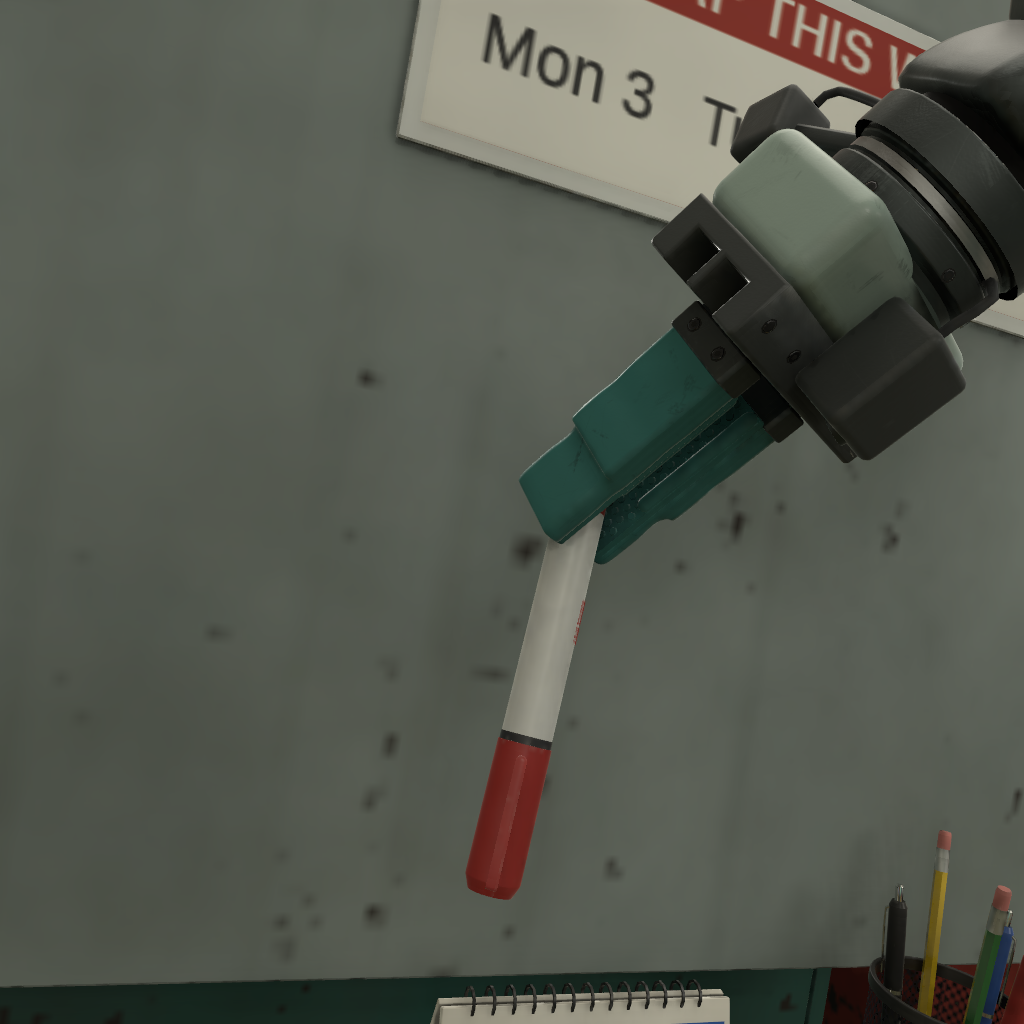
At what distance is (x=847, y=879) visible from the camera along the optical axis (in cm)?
55.2

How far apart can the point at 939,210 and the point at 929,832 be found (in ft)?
1.56

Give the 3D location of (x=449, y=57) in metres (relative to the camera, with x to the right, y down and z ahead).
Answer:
(-0.031, -0.224, 0.431)

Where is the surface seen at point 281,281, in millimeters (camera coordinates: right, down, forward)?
(-109, -109, 414)

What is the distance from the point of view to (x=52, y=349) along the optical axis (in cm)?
38.3

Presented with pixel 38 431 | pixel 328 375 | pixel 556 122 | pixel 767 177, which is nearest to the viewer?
pixel 767 177

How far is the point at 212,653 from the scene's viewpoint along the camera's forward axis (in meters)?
0.41

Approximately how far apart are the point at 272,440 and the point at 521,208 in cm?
17.5

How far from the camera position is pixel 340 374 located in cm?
42.6

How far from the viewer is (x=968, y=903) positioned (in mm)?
589

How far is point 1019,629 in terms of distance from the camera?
591mm

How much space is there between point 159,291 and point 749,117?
26.2 centimetres

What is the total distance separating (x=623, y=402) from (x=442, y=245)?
201 mm

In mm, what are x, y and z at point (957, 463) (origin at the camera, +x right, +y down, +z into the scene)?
(288, -31, 564)

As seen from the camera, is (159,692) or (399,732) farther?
(399,732)

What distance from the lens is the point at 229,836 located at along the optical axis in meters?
0.42

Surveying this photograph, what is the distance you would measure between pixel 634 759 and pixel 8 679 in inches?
12.51

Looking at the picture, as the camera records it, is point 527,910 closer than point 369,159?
No

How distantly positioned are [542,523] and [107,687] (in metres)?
0.24

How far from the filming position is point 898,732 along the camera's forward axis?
0.56m

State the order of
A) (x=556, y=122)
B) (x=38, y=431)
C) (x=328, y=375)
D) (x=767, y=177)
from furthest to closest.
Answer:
(x=556, y=122) → (x=328, y=375) → (x=38, y=431) → (x=767, y=177)

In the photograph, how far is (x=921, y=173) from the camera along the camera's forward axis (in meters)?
0.23

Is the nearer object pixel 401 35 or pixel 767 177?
pixel 767 177
